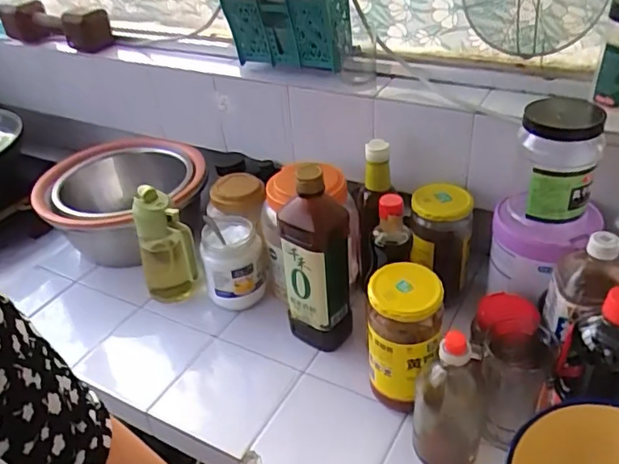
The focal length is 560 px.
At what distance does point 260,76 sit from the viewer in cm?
91.1

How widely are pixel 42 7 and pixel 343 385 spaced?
3.398 ft

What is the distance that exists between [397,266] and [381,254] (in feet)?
0.108

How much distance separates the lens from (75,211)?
0.922 meters

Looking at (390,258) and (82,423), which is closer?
(82,423)

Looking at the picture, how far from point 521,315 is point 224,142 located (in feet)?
2.118

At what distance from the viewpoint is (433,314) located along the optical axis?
61.5 cm

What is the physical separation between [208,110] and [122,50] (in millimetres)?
264

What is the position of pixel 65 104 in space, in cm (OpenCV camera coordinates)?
(-53.7, -28.0, 122.8)

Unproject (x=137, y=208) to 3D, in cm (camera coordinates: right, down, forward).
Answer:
(-25.1, -3.5, 81.8)

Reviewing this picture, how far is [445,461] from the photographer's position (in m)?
0.615

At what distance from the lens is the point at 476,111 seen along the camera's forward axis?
745 mm

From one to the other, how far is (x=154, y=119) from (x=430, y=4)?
584mm

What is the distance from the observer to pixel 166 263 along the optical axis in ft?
3.057

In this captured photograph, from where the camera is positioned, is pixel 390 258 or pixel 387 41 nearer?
pixel 390 258

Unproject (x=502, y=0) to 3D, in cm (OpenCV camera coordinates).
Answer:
(25.2, -30.3, 73.2)

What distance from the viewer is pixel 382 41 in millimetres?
856

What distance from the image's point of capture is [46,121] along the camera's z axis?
4.166 ft

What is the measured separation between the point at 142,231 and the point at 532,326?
55.5cm

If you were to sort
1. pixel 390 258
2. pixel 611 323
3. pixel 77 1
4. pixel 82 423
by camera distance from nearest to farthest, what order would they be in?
1. pixel 82 423
2. pixel 611 323
3. pixel 390 258
4. pixel 77 1

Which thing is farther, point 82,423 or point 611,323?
point 611,323

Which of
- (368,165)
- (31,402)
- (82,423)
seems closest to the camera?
(31,402)

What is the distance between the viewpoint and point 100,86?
1.164 meters
